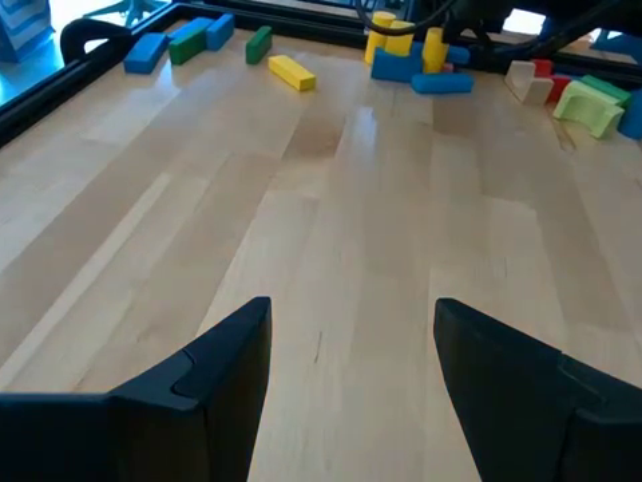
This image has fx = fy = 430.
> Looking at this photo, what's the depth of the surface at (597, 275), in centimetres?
Approximately 33.3 cm.
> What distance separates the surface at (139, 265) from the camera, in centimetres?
Approximately 28.9 cm.
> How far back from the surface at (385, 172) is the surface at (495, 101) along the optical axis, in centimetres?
Approximately 13.6 cm.
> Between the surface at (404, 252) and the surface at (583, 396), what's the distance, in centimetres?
Approximately 26.8 cm.
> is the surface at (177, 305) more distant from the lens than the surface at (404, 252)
Nope.
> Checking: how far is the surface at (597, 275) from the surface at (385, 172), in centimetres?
Approximately 18.7 cm.
